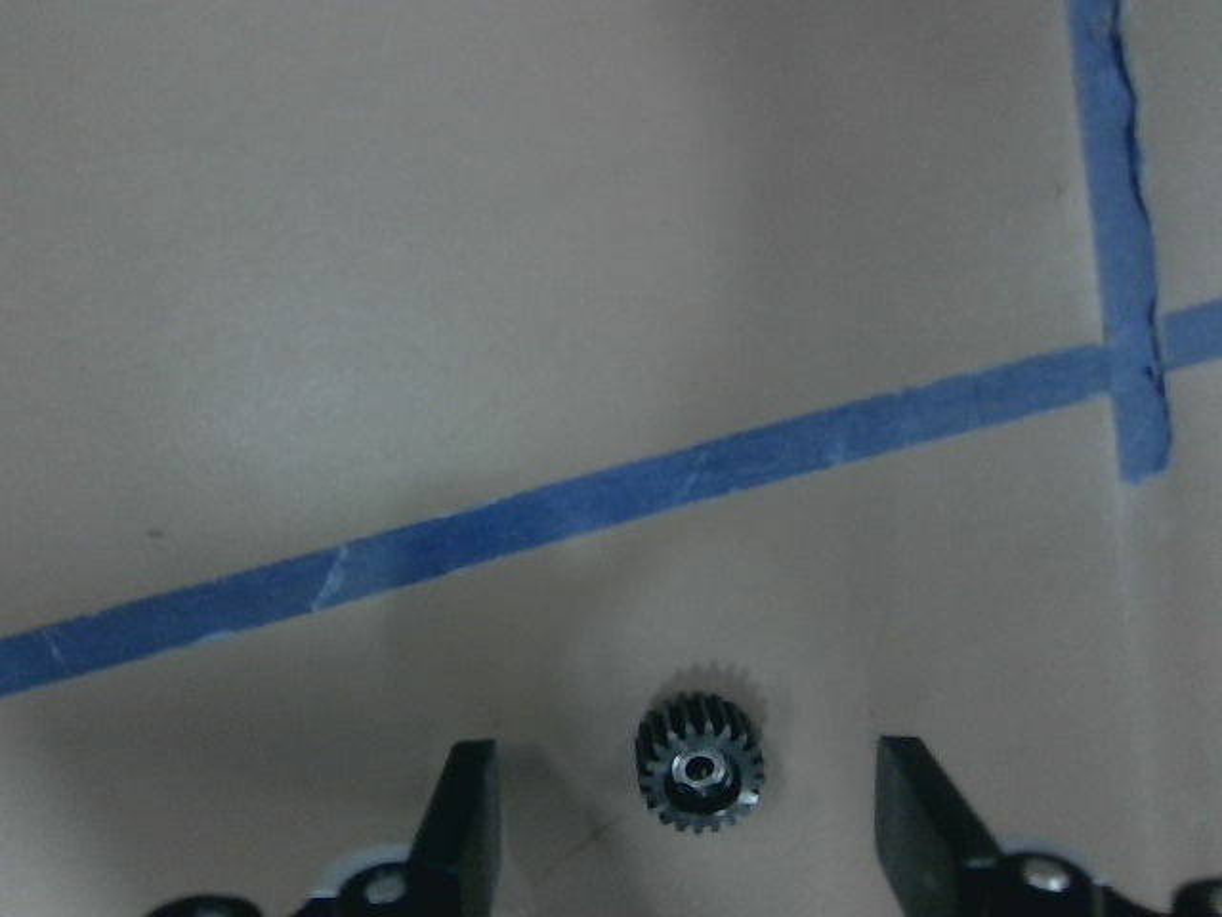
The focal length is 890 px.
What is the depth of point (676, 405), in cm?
14.5
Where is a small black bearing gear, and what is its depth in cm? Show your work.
Position in the image: (697, 753)
Endpoints: (699, 694), (699, 831)
Span in the image = 831 − 694 = 137 px
Real span ≈ 2.5 cm
Distance from the camera = focal length × real span / span in the image = 890 × 2.5 / 137 = 16.2 cm
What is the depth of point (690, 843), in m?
0.166
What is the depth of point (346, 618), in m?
0.151
